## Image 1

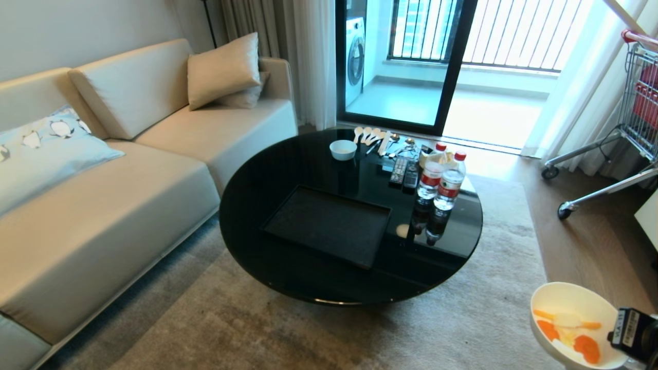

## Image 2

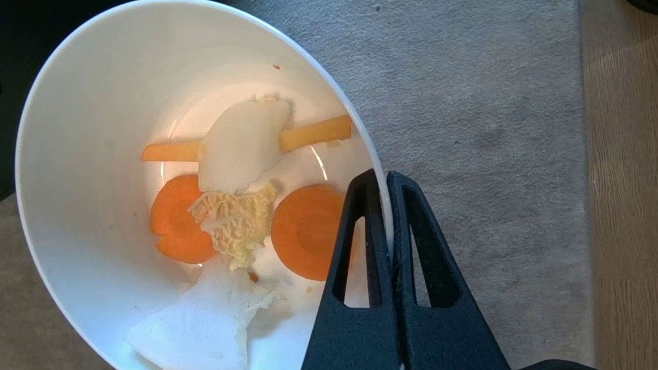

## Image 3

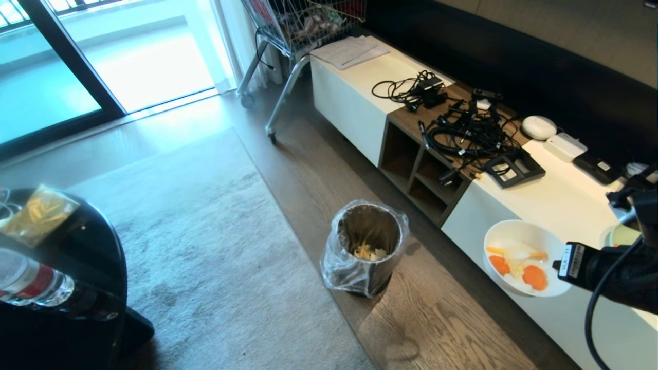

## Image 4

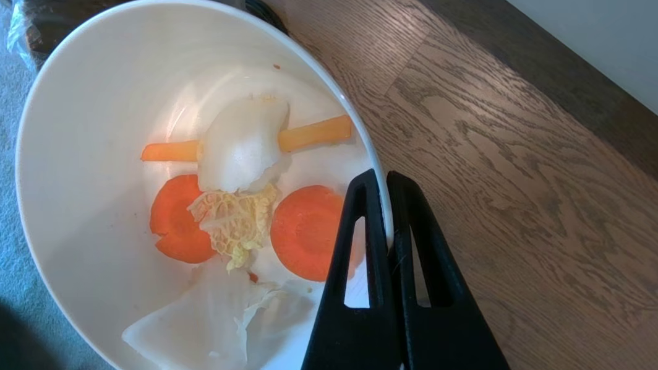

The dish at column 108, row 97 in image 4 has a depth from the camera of 13.6 centimeters.
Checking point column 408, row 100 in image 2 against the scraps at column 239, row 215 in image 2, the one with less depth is the scraps at column 239, row 215 in image 2.
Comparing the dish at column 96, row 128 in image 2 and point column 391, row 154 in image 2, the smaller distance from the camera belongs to the dish at column 96, row 128 in image 2.
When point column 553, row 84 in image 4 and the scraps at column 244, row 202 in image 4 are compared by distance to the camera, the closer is the scraps at column 244, row 202 in image 4.
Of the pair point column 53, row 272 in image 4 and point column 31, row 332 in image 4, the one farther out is point column 31, row 332 in image 4.
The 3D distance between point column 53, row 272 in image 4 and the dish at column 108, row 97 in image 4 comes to 6.0 centimeters.
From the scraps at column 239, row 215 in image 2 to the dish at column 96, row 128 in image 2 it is 5.7 centimeters.
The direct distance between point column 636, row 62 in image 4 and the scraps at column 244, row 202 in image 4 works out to 48.3 centimeters.
